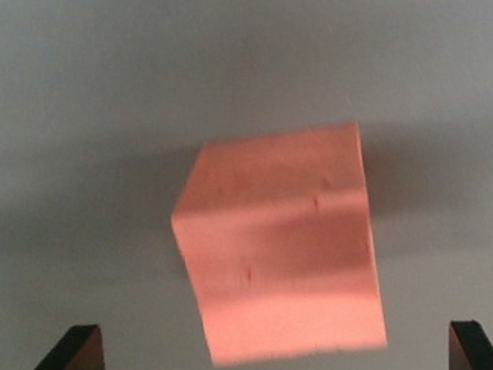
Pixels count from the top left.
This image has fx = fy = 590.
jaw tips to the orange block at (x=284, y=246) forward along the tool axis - 2.9 cm
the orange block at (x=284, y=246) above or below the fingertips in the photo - above
